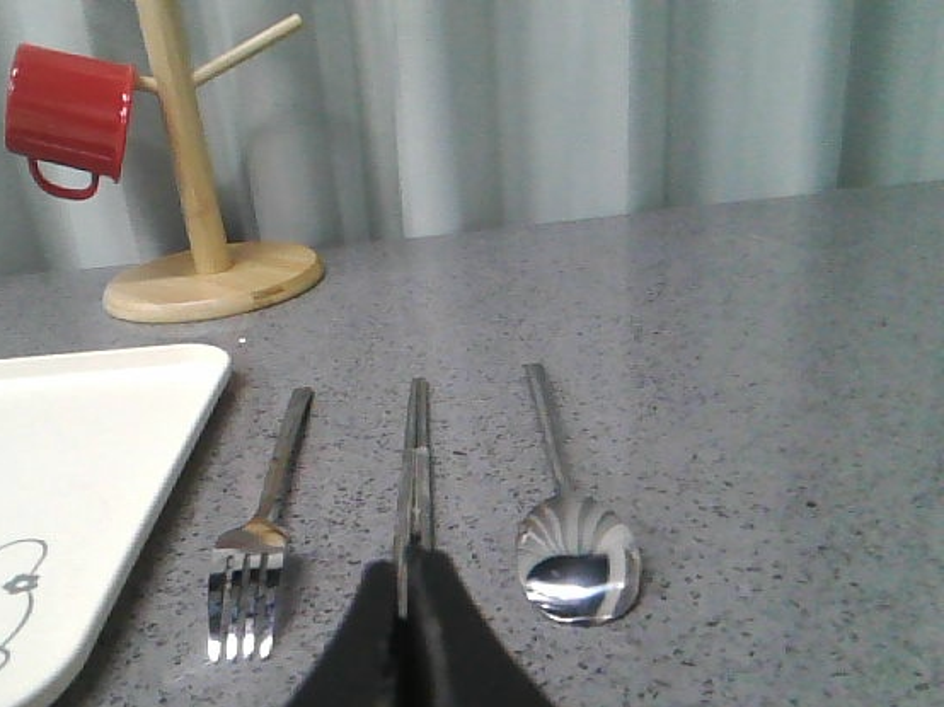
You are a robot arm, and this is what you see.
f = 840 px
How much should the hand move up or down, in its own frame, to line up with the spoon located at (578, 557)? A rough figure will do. You'd move 7 cm down.
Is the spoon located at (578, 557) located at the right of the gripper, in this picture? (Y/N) Y
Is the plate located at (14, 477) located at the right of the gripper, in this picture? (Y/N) N
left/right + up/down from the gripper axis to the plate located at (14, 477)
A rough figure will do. It's 16 cm left and 9 cm down in the gripper's frame.
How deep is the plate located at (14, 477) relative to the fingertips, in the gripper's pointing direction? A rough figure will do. 22 cm forward.
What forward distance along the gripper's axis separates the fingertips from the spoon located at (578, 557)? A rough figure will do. The spoon located at (578, 557) is 12 cm ahead.
